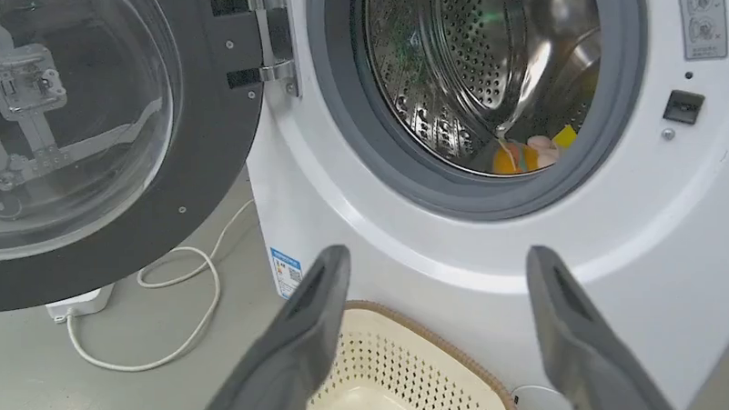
dist the spot at <343, 72> to the spot at <45, 340> (cm) ... 71
nearer the camera, the spot at <343, 72> or the spot at <45, 340> ... spot at <343, 72>
the spot at <456, 133>/the spot at <117, 52> closer to camera ... spot at <117, 52>
